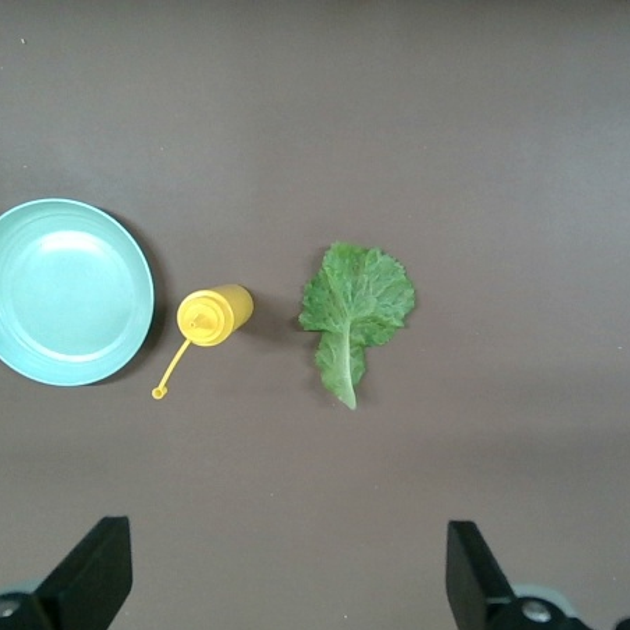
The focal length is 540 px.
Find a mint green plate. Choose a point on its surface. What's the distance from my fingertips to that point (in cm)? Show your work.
Where the fingertips would meet: at (294, 533), depth ≈ 16.4 cm
Mint green plate: at (57, 275), depth ≈ 58.2 cm
Forward = object depth − fingertip depth = 58.2 − 16.4 = 41.8 cm
Right of the fingertips ≈ -28.4 cm
Down from the fingertips ≈ -12.6 cm
Total distance = √(forward² + right² + down²) = √(41.8² + (-28.4)² + (-12.6)²) = 52.1 cm
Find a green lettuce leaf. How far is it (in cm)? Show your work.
Location: (358, 300)
Opposite edges: (318, 367), (384, 254)
Size in pixels = √((384 − 318)² + (367 − 254)²) = 131 px
Real size ≈ 14.0 cm
Distance from the camera = focal length × real size / size in pixels = 540 × 14.0 / 131 = 57.7 cm
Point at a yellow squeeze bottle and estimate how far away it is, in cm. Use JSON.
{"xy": [212, 312], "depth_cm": 44.3}
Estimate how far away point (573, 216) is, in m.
0.576
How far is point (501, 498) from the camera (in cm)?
62.6
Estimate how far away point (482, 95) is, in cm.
55.8
